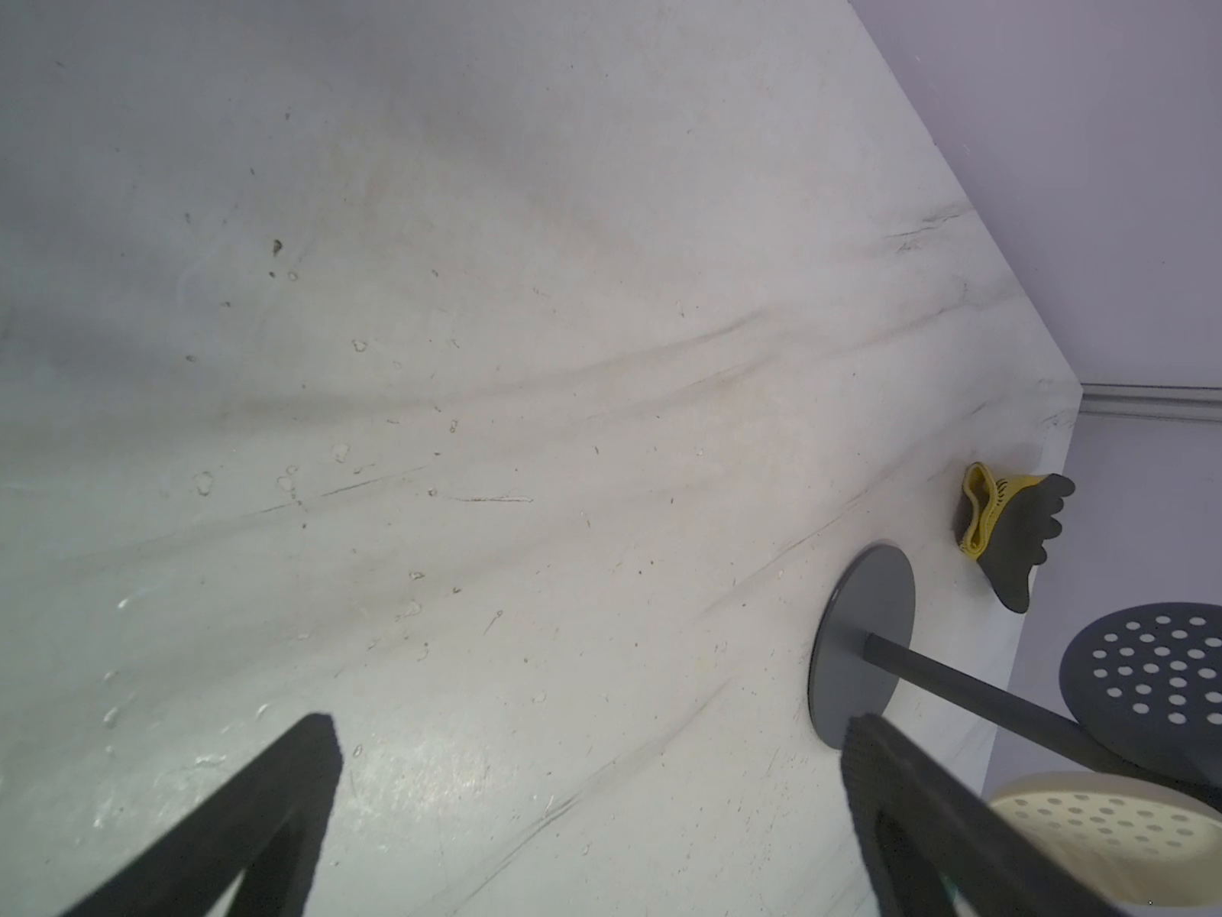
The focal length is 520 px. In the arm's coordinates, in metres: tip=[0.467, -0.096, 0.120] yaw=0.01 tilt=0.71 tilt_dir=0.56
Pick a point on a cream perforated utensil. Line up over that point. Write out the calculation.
Cream perforated utensil: pixel (1141, 842)
Spot straight below the gripper: (426, 579)
Offset right in the image: about 0.305 m
Offset up in the image: about -0.153 m
Image right, in the arm's axes = (cos(yaw), sin(yaw)) = (cos(0.01), sin(0.01)) = (1.000, 0.010)
Image up, in the arm's axes = (-sin(yaw), cos(yaw)) = (-0.010, 1.000)
Move = offset right * image right + offset up * image up = 0.305 * (1.000, 0.010) + (-0.153) * (-0.010, 1.000) = (0.307, -0.150) m
Goal = tip + move = (0.467, -0.096) + (0.307, -0.150) = (0.774, -0.246) m
Length of the move = sqrt(0.307^2 + (-0.150)^2) = 0.342 m
Lined up already (within 0.02 m)? 0.342 >= 0.02, so no
